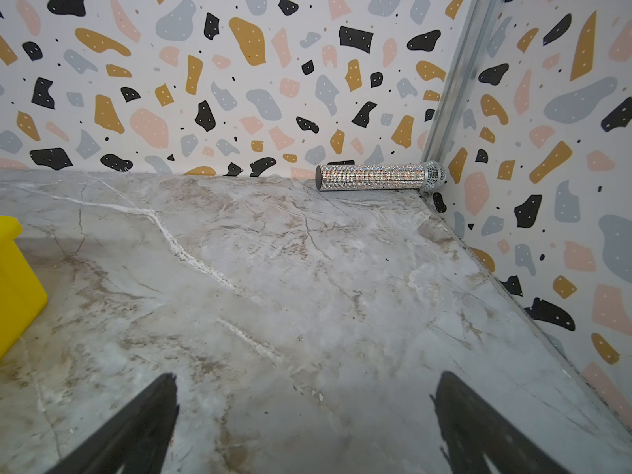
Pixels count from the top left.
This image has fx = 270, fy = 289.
[request] What's the range from the camera to the spot at pixel (543, 288), in metres? A rough figure will do. Leave out the unit.
[reply] 0.33
[request] For this image, determine the depth of the spot at pixel (524, 192). I need it in metres. A rough figure will do. Leave out the unit.
[reply] 0.35
[request] The spot at pixel (130, 160) vs the spot at pixel (591, 334), which is nearer the lens?
[reply] spot at pixel (591, 334)
[request] What's the camera depth reading for the spot at pixel (61, 168), in metres? A rough figure will do. Leave out the unit.
[reply] 0.44
[request] Let me check the distance from the spot at pixel (290, 188) to the spot at pixel (61, 168). I need it in metres. A rough figure will do. Leave out the unit.
[reply] 0.39
[request] How far is the spot at pixel (83, 31) from where the picture was taken, in metres? A rough figure will do. Leave out the unit.
[reply] 0.35
[request] Give me the depth of the spot at pixel (290, 188). I need it in metres. A rough figure will do. Leave out the unit.
[reply] 0.43
